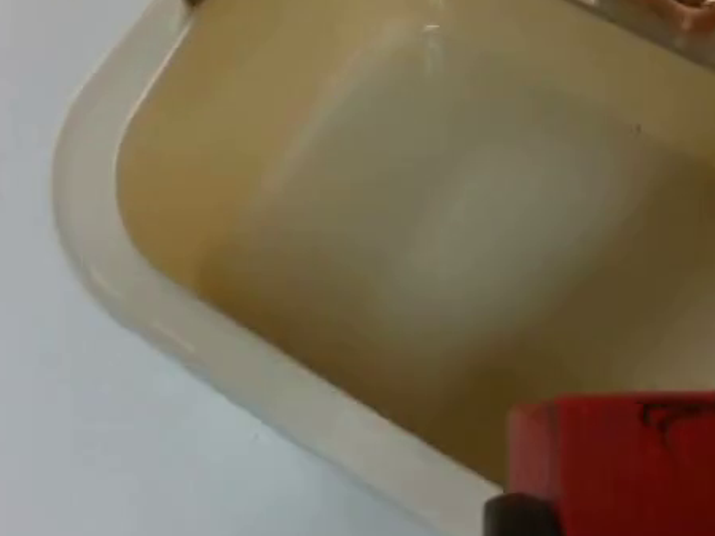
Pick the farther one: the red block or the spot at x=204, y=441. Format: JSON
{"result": "spot at x=204, y=441"}
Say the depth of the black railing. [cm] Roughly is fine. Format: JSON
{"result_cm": null}
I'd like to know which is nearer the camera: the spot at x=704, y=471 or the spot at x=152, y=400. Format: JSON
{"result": "spot at x=704, y=471"}
